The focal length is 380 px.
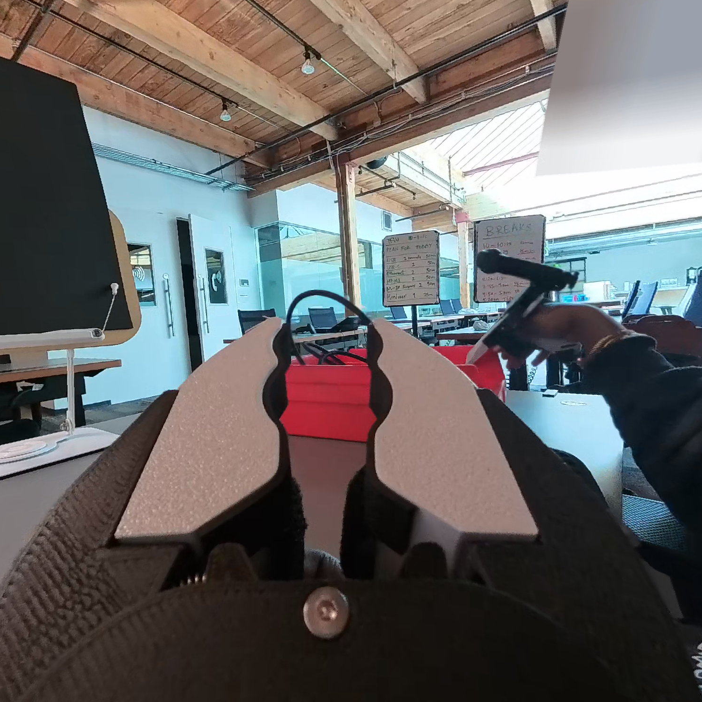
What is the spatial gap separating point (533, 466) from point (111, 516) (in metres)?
0.08

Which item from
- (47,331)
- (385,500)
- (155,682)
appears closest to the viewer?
(155,682)

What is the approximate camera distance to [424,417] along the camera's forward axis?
0.09 metres

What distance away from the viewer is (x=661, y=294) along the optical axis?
16.256 ft

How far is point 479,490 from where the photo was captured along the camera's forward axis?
70mm

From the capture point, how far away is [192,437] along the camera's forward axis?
79mm

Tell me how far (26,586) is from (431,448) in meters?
0.07

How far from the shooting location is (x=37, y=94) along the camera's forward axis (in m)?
0.57

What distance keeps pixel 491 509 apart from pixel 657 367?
0.45 metres

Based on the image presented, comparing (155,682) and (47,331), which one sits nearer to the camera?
(155,682)

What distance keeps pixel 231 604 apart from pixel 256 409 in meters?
0.04

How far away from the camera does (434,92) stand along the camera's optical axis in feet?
14.38

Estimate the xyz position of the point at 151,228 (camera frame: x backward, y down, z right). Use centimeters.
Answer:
(-483.1, -156.8, -261.5)

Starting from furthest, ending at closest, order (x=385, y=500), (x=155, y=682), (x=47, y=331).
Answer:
(x=47, y=331), (x=385, y=500), (x=155, y=682)

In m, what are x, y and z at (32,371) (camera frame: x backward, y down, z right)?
(-1.456, 0.088, -1.281)

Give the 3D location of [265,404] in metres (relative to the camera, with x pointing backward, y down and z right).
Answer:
(-0.088, 0.013, -0.020)

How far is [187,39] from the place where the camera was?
3183mm

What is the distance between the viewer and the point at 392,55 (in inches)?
144.09

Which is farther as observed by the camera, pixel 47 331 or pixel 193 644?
pixel 47 331

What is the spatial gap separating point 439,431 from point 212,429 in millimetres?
49

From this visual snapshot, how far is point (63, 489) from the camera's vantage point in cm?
38.2

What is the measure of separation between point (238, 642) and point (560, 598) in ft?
0.15

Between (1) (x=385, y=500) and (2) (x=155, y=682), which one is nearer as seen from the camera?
(2) (x=155, y=682)
